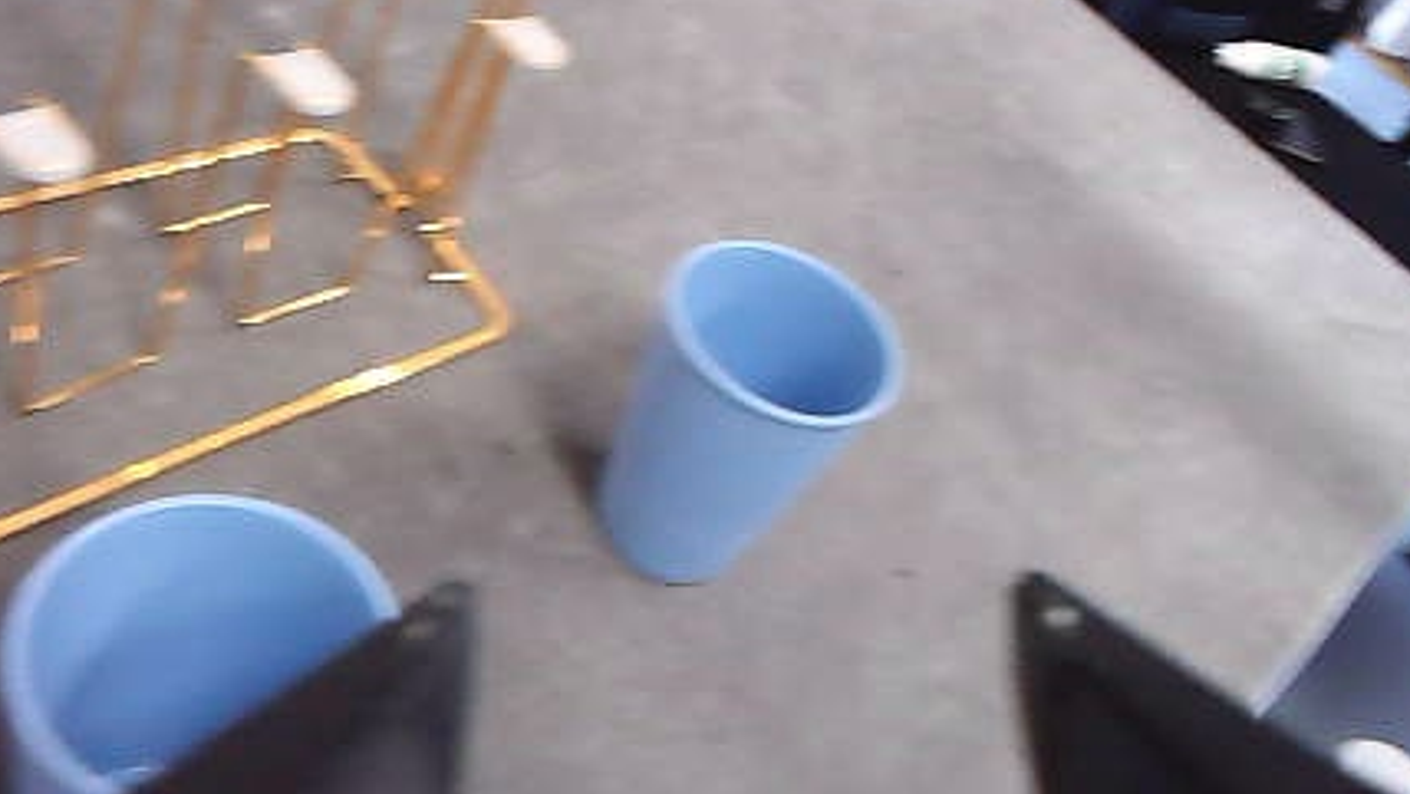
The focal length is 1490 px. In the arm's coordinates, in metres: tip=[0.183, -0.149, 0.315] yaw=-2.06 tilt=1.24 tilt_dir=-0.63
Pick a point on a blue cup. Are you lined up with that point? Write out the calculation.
Blue cup: pixel (772, 357)
Where the gripper would land if lowered vertically: below the image
Gap right in the image ≈ 0.101 m
Gap up in the image ≈ 0.311 m
Image right, in the arm's axes = (cos(yaw), sin(yaw)) = (cos(-2.06), sin(-2.06)) = (-0.470, -0.883)
Image up, in the arm's axes = (-sin(yaw), cos(yaw)) = (0.883, -0.470)
Move = gap right * image right + gap up * image up = 0.101 * (-0.470, -0.883) + 0.311 * (0.883, -0.470) = (0.227, -0.235) m
Goal = tip + move = (0.183, -0.149) + (0.227, -0.235) = (0.410, -0.384) m
Length of the move = sqrt(0.227^2 + (-0.235)^2) = 0.327 m
Lined up (within 0.02 m)? 0.327 >= 0.02, so no
